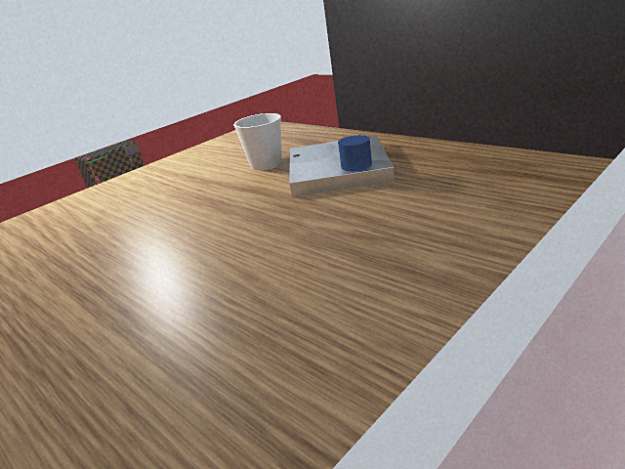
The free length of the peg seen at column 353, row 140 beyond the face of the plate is 4.4 cm.
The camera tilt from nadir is 62 deg.
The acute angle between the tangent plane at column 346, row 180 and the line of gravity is 1 deg.
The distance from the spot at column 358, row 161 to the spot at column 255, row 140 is 22.2 cm.
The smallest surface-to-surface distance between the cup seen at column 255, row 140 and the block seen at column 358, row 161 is 1.6 cm.
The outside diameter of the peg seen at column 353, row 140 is 5.2 cm.
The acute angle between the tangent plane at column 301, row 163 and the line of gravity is 90 deg.
